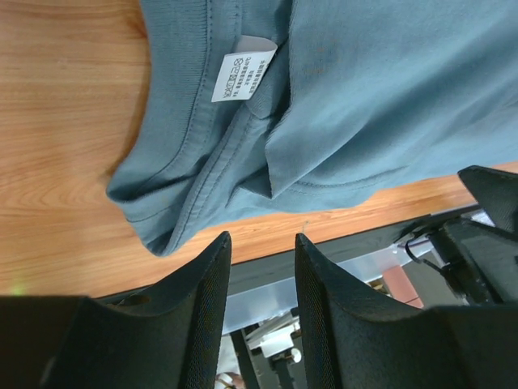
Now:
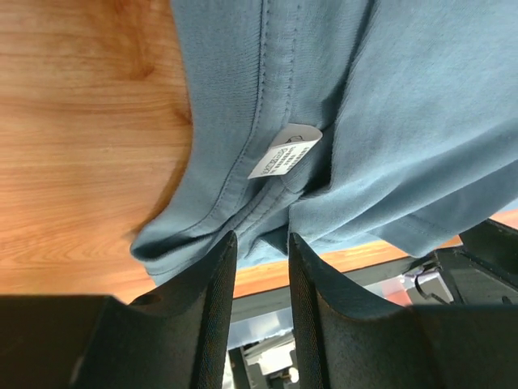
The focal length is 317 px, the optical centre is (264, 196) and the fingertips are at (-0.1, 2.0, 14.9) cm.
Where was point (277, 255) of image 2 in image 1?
[258, 205]
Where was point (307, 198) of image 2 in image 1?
[279, 133]
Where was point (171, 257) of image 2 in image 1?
[149, 201]
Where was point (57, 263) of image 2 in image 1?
[33, 210]
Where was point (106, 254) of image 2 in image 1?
[83, 201]
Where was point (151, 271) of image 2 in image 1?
[130, 218]
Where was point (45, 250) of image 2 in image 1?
[19, 192]
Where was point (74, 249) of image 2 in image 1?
[48, 192]
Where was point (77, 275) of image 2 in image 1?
[57, 227]
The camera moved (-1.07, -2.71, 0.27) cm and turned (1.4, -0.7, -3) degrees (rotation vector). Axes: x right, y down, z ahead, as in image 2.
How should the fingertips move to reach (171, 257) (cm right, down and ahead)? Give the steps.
In image 1: (149, 201)
Lens distortion: small
Corrected for the turn = (149, 201) rotated by (-1.4, 0.7, 3) degrees = (153, 203)
Parallax in y = 203 − 257 = -54 px
Pixels from centre = 203 − 196 = 7 px
Depth = (focal length × move down − pixels from centre × move ahead) / parallax = (317 × (-2.71) − 7 × 0.27) / (-54) = (-859.07 − 1.89) / (-54) = -860.96 / (-54) = 15.9 cm
Right of the camera = (x − centre x) × depth / focal length = (171 − 264) × 15.9 / 317 = -4.7 cm
Down from the camera = (y − centre y) × depth / focal length = (257 − 196) × 15.9 / 317 = 3.1 cm
Offset = (right, down, depth) − fingertips = (-4.7, 3.1, 15.9) − (-0.1, 2.0, 14.9) = (-4.6, 1.1, 1.0) cm
Is that point where the fingertips would close? maybe
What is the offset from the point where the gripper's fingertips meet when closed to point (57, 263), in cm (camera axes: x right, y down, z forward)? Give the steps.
In image 1: (33, 210)
Lens distortion: small
Corrected for the turn = (33, 210) rotated by (-1.4, 0.7, 3) degrees = (38, 206)
Parallax in y = 206 − 263 = -57 px
Pixels from centre = 206 − 196 = 10 px
Depth = (focal length × move down − pixels from centre × move ahead) / parallax = (317 × (-2.71) − 10 × 0.27) / (-57) = (-859.07 − 2.7) / (-57) = -861.77 / (-57) = 15.1 cm
Right of the camera = (x − centre x) × depth / focal length = (57 − 264) × 15.1 / 317 = -9.9 cm
Down from the camera = (y − centre y) × depth / focal length = (263 − 196) × 15.1 / 317 = 3.2 cm
Offset = (right, down, depth) − fingertips = (-9.9, 3.2, 15.1) − (-0.1, 2.0, 14.9) = (-9.8, 1.2, 0.2) cm
Is that point where the fingertips would close? no
